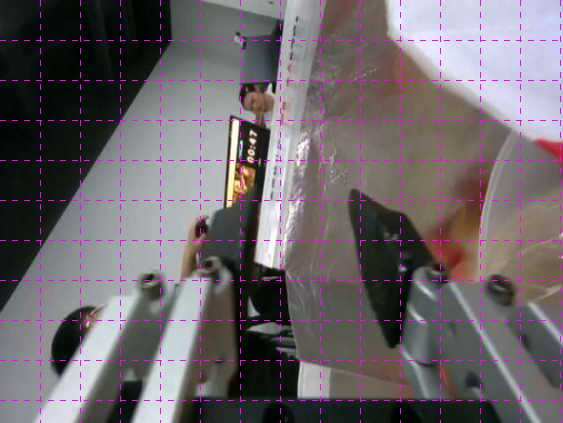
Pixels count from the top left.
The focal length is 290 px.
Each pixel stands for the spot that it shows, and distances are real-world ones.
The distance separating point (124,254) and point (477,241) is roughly 326 centimeters.
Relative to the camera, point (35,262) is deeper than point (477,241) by 244 centimeters.
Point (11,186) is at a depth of 269 centimeters.
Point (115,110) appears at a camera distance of 392 centimeters.
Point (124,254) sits 298 centimeters from the camera.
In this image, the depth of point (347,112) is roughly 33 centimeters.
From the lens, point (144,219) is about 321 centimeters away.
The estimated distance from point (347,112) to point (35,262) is 356 centimeters.
